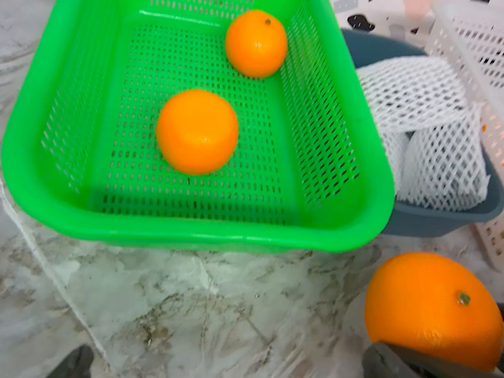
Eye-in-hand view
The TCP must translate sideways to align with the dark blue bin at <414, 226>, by 16.8 cm to the right.
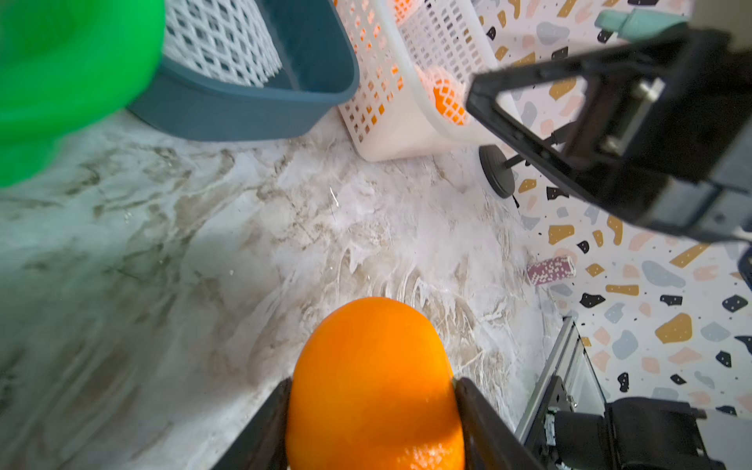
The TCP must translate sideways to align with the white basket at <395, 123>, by 1.9 cm to the right.
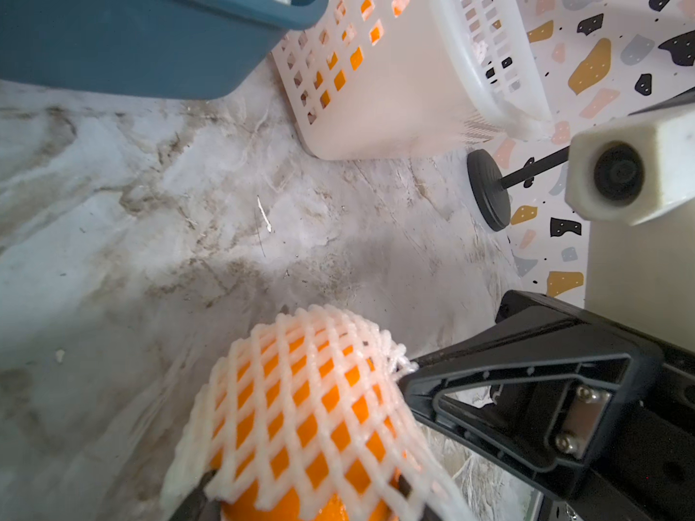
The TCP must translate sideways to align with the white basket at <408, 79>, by 4.2 cm to the right.
